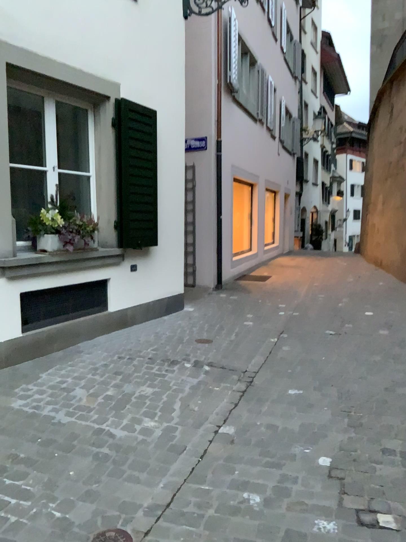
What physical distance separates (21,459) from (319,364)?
2384mm

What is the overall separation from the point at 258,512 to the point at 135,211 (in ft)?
11.3

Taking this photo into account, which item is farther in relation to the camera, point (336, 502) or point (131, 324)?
point (131, 324)

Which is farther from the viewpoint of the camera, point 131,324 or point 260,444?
point 131,324

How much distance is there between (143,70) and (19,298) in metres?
2.81

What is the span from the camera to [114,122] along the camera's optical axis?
457cm

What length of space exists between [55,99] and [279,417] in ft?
11.0

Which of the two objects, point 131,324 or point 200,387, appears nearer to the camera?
point 200,387

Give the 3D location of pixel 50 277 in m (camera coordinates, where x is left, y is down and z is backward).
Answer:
(1.34, 0.11, -3.97)

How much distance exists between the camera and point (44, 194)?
4004mm

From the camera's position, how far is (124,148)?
15.3 ft

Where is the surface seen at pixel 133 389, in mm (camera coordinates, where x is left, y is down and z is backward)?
(492, 887, -3207)

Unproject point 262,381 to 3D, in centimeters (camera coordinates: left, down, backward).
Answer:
(-46, 89, -344)

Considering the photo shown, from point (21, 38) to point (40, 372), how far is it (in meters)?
2.62

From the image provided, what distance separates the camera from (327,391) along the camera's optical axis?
3191 mm

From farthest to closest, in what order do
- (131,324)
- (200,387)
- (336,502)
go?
(131,324)
(200,387)
(336,502)

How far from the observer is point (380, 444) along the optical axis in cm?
248

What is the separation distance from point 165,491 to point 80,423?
81 cm

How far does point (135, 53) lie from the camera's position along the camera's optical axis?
4758mm

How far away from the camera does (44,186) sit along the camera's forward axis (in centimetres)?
400

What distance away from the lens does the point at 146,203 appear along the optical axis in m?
4.99

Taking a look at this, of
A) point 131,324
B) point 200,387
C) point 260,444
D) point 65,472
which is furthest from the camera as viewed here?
point 131,324

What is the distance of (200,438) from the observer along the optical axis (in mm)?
2607
